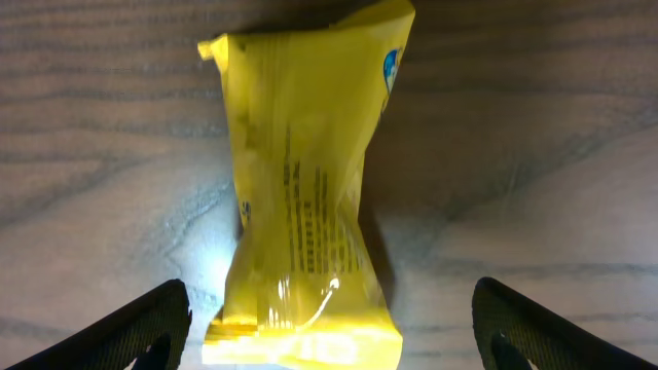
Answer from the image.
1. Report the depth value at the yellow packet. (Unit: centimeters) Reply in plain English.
Seen from the camera, the yellow packet lies at a depth of 9 centimetres.
